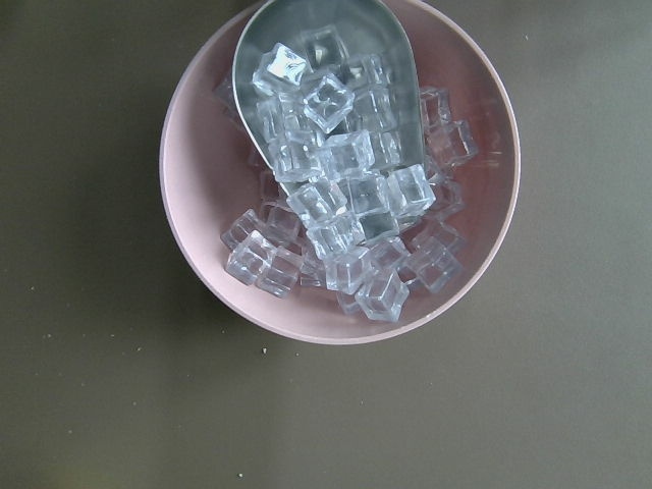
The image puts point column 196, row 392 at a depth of 36 cm.
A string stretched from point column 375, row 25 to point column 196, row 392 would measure 29 cm.
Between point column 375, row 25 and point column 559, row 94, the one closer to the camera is point column 375, row 25.
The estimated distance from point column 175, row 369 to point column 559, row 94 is 35 cm.
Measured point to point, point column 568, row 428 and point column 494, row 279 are 12 cm apart.
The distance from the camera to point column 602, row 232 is 35 cm.
